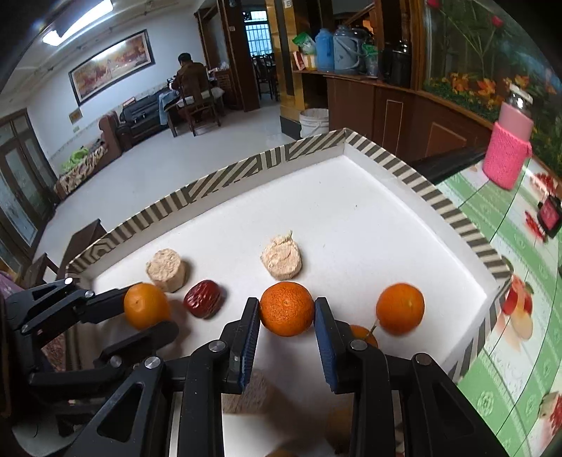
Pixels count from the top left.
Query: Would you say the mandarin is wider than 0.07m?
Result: no
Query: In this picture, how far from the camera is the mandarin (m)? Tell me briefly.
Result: 0.107m.
